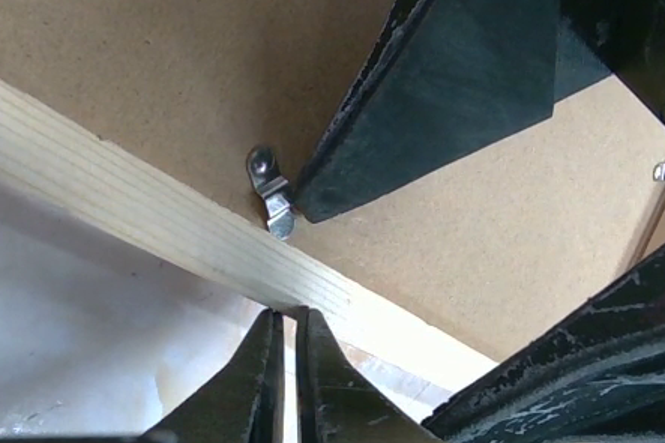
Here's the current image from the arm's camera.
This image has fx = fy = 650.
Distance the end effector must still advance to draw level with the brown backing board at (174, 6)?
roughly 3.3 cm
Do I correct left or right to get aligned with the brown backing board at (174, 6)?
left
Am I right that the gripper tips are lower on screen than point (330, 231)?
yes
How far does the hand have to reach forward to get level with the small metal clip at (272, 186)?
roughly 2.3 cm
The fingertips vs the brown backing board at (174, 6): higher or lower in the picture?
lower
